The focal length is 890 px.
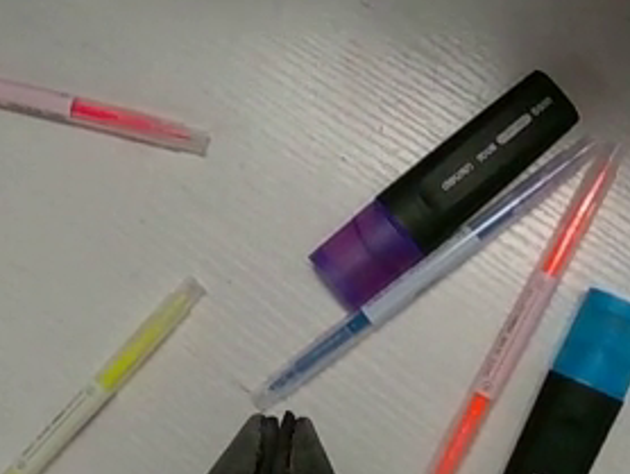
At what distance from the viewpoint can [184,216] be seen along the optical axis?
13.39 inches

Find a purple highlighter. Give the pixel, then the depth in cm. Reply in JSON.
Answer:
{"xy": [452, 209], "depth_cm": 31.3}

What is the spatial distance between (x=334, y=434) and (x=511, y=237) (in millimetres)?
97

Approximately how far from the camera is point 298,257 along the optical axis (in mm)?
332

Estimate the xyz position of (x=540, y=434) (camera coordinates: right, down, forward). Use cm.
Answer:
(7.9, 6.9, 30.3)

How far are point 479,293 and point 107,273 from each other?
0.141 meters

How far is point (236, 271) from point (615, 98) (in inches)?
5.91

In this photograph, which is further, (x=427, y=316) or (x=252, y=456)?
(x=427, y=316)

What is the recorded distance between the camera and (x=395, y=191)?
317 mm

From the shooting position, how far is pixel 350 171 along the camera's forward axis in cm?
33.3

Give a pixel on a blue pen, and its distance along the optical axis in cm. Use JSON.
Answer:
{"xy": [420, 282], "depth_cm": 31.9}

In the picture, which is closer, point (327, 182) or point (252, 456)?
point (252, 456)

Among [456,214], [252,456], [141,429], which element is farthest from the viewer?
[141,429]

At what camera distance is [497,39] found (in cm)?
33.0

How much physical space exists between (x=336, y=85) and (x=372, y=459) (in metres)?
0.139

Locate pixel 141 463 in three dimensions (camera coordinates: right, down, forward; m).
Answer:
(-0.066, 0.087, 0.333)

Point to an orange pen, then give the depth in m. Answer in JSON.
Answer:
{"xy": [511, 336], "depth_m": 0.312}

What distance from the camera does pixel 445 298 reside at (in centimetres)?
32.3

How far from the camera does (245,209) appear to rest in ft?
1.106

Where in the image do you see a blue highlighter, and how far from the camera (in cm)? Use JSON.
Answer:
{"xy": [567, 434], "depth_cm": 30.0}

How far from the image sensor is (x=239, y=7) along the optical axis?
1.133 ft
